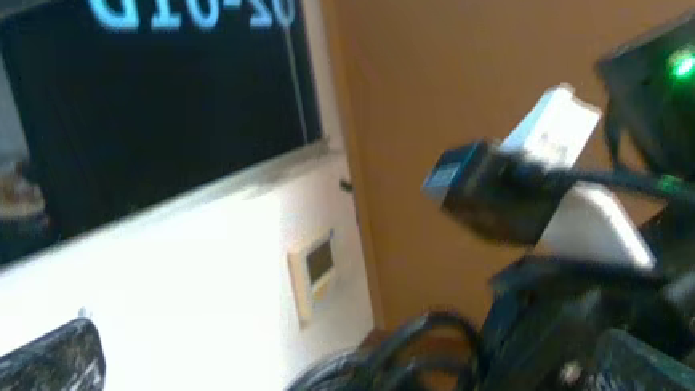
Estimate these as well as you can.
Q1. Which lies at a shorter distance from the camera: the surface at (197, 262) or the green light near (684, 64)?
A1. the green light near (684, 64)

